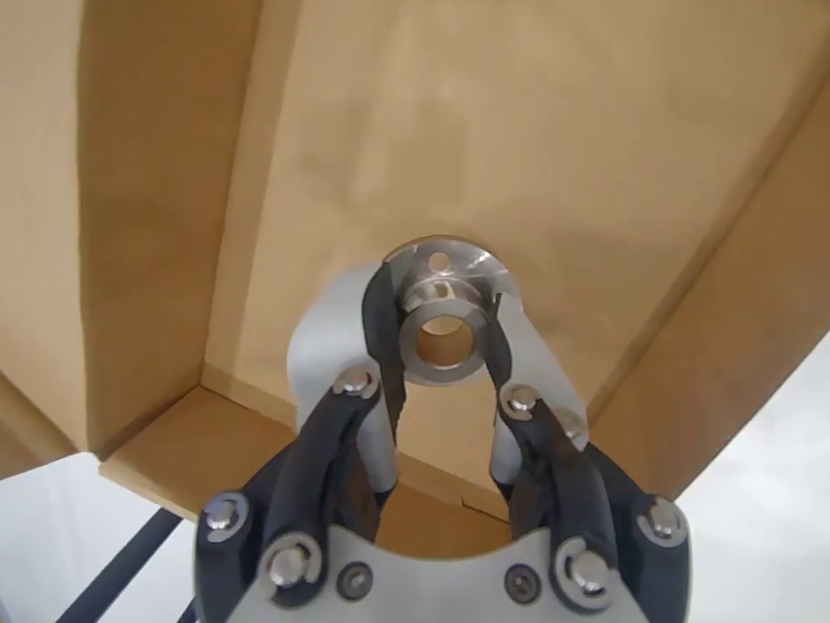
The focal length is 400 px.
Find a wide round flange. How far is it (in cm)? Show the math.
Position in the image: (443, 280)
Endpoints: (446, 237), (468, 377)
Size in the image = √((468 - 446)² + (377 - 237)²) = 142 px
True size ≈ 4.8 cm
Distance = focal length × true size / size in the image = 400 × 4.8 / 142 = 13.5 cm
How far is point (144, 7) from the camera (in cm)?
11.3
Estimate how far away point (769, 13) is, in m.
0.120
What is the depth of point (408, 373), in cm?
13.8
